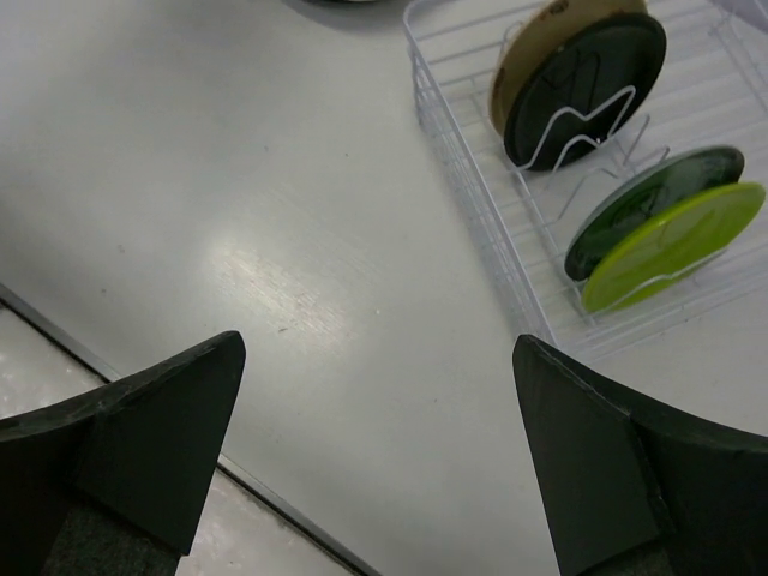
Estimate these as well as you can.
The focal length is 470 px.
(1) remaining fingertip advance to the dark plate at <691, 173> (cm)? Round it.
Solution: 20 centimeters
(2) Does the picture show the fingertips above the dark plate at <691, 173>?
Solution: no
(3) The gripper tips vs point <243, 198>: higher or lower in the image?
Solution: lower
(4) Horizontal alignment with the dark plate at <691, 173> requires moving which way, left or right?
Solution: right
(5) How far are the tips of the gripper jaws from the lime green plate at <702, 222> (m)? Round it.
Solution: 0.31 meters
